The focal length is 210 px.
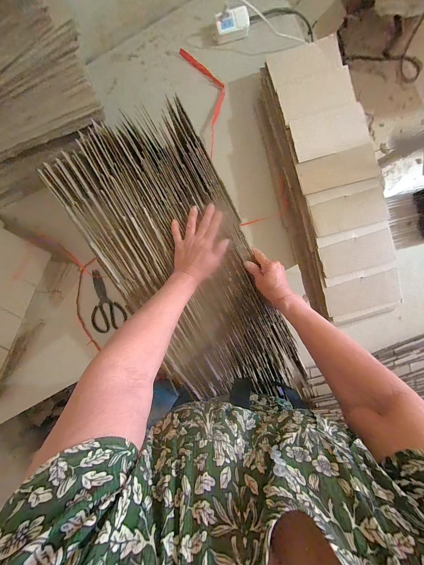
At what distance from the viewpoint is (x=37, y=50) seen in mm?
349

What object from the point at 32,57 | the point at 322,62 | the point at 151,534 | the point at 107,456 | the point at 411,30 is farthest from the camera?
the point at 411,30

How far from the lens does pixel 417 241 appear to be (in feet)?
3.352

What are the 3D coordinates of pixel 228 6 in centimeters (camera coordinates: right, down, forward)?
(4.1, -71.2, 54.1)

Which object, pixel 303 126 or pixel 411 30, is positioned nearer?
pixel 303 126

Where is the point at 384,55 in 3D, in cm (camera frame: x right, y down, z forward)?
(74.6, -98.2, 90.6)

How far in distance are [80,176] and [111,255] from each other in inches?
6.94

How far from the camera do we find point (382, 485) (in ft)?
0.583

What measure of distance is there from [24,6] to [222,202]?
1.313 feet

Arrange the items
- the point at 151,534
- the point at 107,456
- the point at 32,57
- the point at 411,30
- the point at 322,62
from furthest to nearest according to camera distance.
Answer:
the point at 411,30 > the point at 322,62 > the point at 32,57 > the point at 107,456 > the point at 151,534

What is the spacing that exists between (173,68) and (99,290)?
0.670 metres

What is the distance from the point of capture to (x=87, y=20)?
498mm

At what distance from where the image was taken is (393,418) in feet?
0.827

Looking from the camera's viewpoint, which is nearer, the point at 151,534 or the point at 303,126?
the point at 151,534

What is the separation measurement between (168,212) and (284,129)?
378 millimetres

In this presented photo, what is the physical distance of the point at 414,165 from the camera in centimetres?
102.7

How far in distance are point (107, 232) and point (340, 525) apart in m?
0.518

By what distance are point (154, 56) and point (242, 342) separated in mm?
795

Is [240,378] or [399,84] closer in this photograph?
[240,378]

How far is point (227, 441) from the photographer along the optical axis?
8.53 inches

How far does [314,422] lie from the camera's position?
0.798 feet

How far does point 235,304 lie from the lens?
46.8 centimetres

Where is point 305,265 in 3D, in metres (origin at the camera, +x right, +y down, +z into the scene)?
(0.276, -0.049, 0.620)
